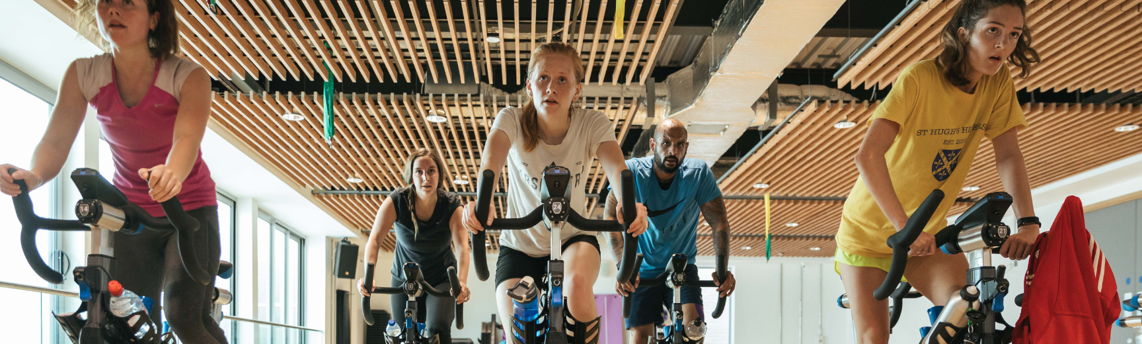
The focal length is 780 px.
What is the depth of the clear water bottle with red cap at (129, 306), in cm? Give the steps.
Edges: (108, 283), (156, 332)
Actual size ≈ 15.4 cm
Size in the image = √((156 − 108)² + (332 − 283)²) = 69 px
Depth = focal length × actual size ÷ size in the image = 780 × 15.4 ÷ 69 = 174.1 cm
